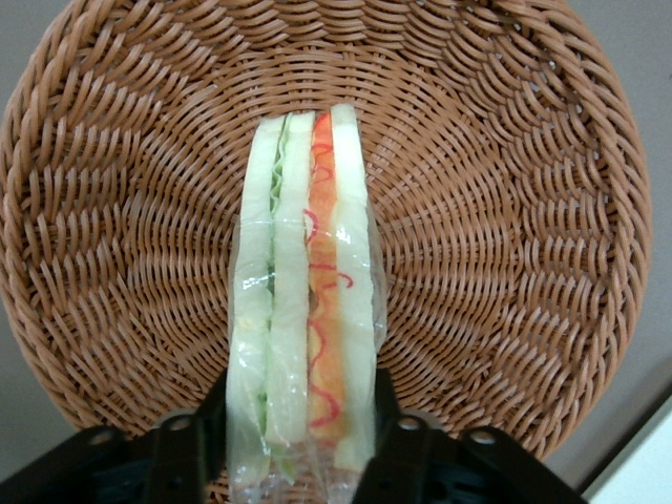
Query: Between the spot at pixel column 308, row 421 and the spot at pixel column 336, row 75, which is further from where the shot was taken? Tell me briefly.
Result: The spot at pixel column 336, row 75 is farther.
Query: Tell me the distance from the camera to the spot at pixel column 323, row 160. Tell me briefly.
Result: I'd estimate 0.156 meters.
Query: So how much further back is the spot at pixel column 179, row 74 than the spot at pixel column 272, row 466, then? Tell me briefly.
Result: Close to 0.075 meters.
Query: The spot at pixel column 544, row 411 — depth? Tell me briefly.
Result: Roughly 0.200 meters from the viewpoint.
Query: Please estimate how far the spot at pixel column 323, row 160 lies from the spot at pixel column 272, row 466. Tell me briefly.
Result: The distance is about 0.106 meters.
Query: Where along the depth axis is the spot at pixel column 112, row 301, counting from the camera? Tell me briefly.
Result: Roughly 0.223 meters.
